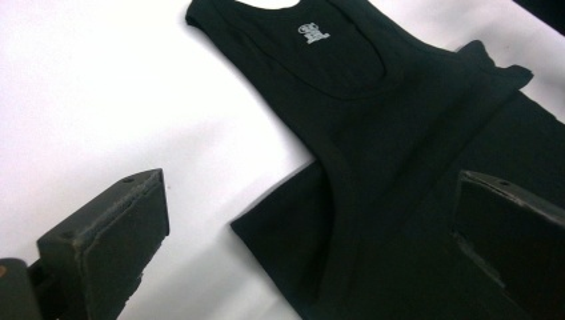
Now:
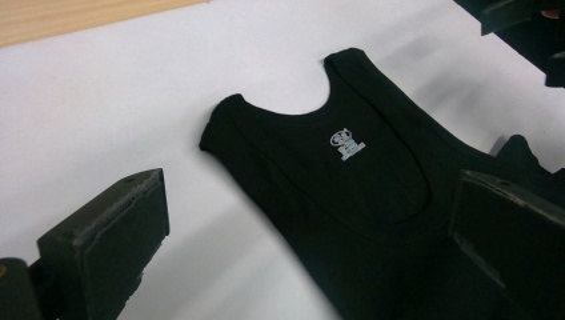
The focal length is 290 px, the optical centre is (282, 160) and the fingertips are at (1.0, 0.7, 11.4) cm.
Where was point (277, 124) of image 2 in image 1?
[253, 13]
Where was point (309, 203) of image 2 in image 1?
[276, 65]
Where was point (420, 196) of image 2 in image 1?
[376, 74]
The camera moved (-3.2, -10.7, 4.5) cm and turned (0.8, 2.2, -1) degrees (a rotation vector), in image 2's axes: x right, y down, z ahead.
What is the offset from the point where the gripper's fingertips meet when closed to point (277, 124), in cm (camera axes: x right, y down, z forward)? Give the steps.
In image 1: (253, 13)
Lens distortion: small
With the camera's turn undone = (253, 13) rotated by (-0.8, -2.2, 1) degrees = (244, 17)
Parallax in y = 17 − 124 = -107 px
Pixels from centre = 17 − 160 = -143 px
Depth = (focal length × move down − pixels from centre × move ahead) ÷ parallax = (290 × (-10.7) − (-143) × 4.5) ÷ (-107) = (-3103 − (-643.5)) ÷ (-107) = -2459.5 ÷ (-107) = 23.0 cm
Right of the camera = (x − centre x) × depth ÷ focal length = (277 − 282) × 23.0 ÷ 290 = -0.4 cm
Down from the camera = (y − centre y) × depth ÷ focal length = (124 − 160) × 23.0 ÷ 290 = -2.9 cm
Offset = (right, down, depth) − fingertips = (-0.4, -2.9, 23.0) − (1.0, 0.7, 11.4) = (-1.4, -3.6, 11.6) cm
Between the fingers? no
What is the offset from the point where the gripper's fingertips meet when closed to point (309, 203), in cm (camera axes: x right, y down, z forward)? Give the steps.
In image 1: (276, 65)
Lens distortion: small
With the camera's turn undone = (276, 65) rotated by (-0.8, -2.2, 1) degrees = (267, 69)
Parallax in y = 69 − 203 = -134 px
Pixels from centre = 69 − 160 = -91 px
Depth = (focal length × move down − pixels from centre × move ahead) ÷ parallax = (290 × (-10.7) − (-91) × 4.5) ÷ (-134) = (-3103 − (-409.5)) ÷ (-134) = -2693.5 ÷ (-134) = 20.1 cm
Right of the camera = (x − centre x) × depth ÷ focal length = (309 − 282) × 20.1 ÷ 290 = 1.9 cm
Down from the camera = (y − centre y) × depth ÷ focal length = (203 − 160) × 20.1 ÷ 290 = 3.0 cm
Offset = (right, down, depth) − fingertips = (1.9, 3.0, 20.1) − (1.0, 0.7, 11.4) = (0.9, 2.3, 8.7) cm
Between the fingers? no
